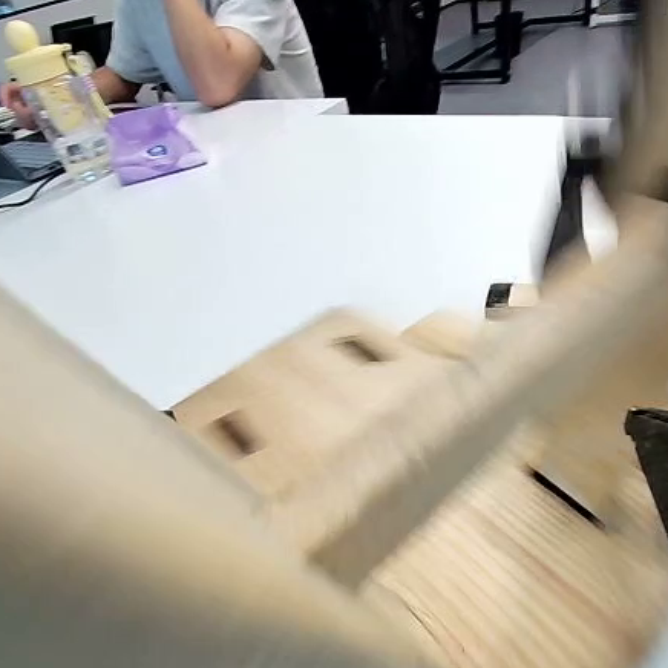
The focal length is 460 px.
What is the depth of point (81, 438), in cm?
6.6
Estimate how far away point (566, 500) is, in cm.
19.0
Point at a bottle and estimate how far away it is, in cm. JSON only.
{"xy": [71, 112], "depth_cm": 61.7}
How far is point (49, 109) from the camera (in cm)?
60.6
